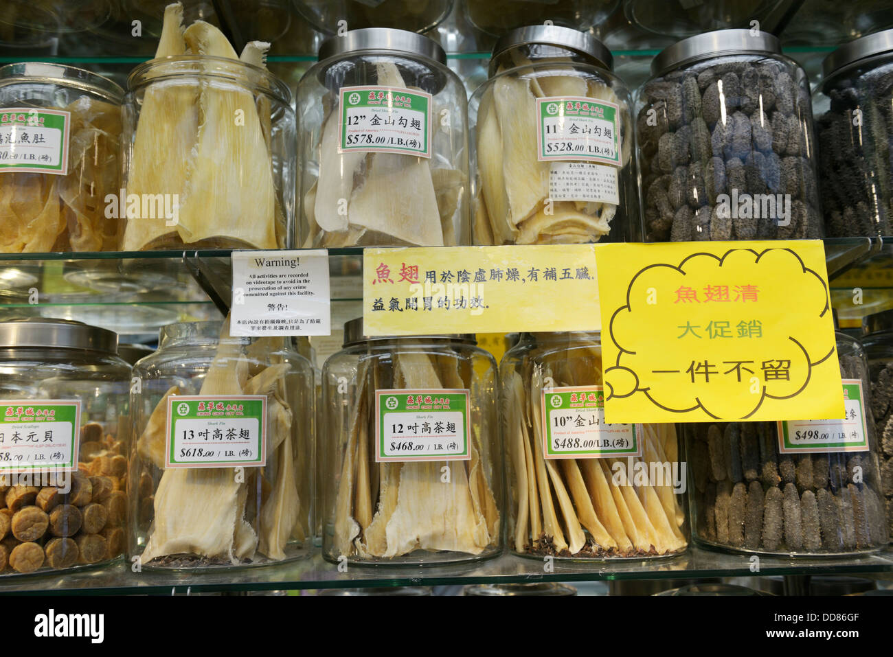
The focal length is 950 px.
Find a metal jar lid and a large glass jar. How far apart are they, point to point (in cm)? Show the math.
Metal jar lid: at (360, 336), depth ~ 115.6 cm
Large glass jar: at (220, 451), depth ~ 106.9 cm
Difference in the image plane ~ 19.8 cm
Depth difference = 115.6 - 106.9 = 8.7 cm
Total distance = sqrt(difference in the image plane**2 + depth difference**2) = sqrt(19.8**2 + 8.7**2) = 21.6 cm
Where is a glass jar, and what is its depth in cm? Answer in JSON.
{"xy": [411, 451], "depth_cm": 107.6}
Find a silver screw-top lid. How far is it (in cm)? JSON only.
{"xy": [714, 47], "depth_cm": 117.6}
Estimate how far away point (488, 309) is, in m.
1.065
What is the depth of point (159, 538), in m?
1.070
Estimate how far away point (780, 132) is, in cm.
114.0
